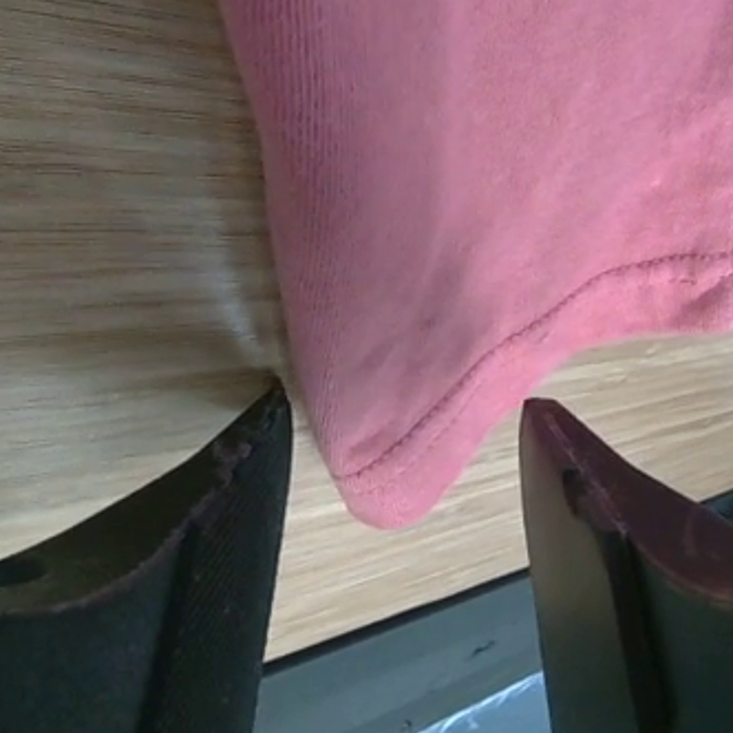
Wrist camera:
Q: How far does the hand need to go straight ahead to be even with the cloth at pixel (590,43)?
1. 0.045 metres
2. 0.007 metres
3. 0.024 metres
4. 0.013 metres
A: 3
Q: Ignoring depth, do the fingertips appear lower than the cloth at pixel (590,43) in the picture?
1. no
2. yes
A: 2
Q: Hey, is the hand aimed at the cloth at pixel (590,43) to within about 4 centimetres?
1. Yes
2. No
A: 2
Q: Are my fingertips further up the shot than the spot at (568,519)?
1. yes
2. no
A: 1
